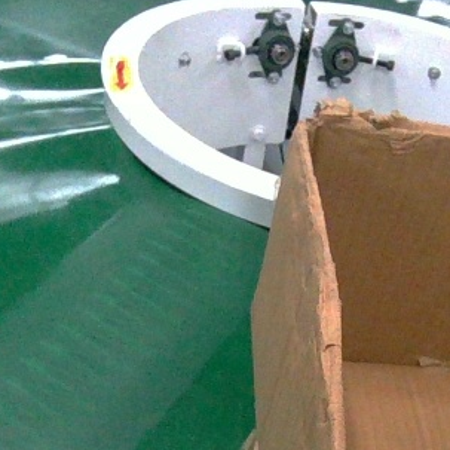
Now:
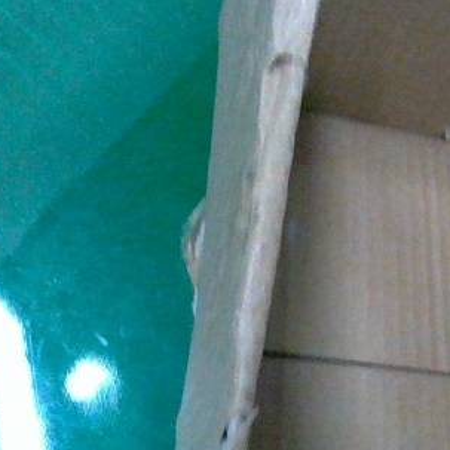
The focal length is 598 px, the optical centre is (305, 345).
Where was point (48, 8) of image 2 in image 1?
[124, 313]
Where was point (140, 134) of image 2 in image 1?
[196, 390]
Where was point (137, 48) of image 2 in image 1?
[188, 331]
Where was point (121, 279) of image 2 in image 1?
out of view
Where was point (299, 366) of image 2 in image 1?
out of view
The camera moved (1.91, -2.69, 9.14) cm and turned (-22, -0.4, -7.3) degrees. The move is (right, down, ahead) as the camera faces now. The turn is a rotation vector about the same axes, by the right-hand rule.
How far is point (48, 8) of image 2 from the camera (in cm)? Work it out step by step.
In image 1: (124, 313)
Lens distortion: too large to triangulate
Estimated depth ≈ 32.2 cm
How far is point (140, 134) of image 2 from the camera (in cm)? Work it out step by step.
In image 1: (196, 390)
Lens distortion: small
With the camera's turn undone = (196, 390) rotated by (22, 0.4, 7.3) degrees = (205, 140)
Parallax in x = 205 - 140 = 65 px
Pixels from centre = 205 - 305 = -100 px
Depth = (focal length · move right - pixels from centre · move ahead) / parallax = (598 · 1.91 - (-100) · 9.14) / 65 = (1142.18 - (-914)) / 65 = 2056.18 / 65 = 31.6 cm
